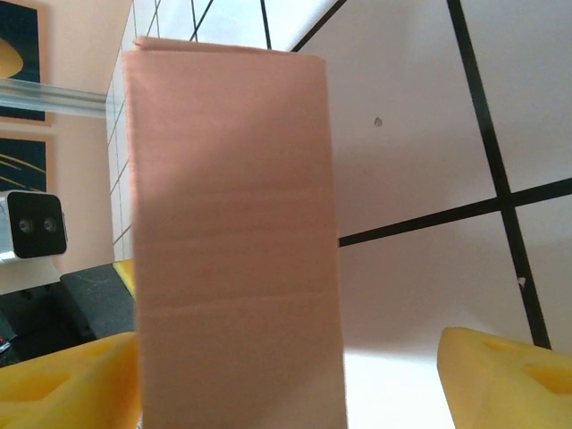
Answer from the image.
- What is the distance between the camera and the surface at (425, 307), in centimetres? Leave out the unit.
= 12.0
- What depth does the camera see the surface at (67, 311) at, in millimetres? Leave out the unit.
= 194
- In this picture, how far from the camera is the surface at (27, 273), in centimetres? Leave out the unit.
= 21.1
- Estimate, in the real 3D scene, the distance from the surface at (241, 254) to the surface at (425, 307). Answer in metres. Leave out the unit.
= 0.078
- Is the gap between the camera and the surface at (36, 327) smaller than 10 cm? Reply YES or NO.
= NO
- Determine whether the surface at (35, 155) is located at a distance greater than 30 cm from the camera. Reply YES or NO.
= YES
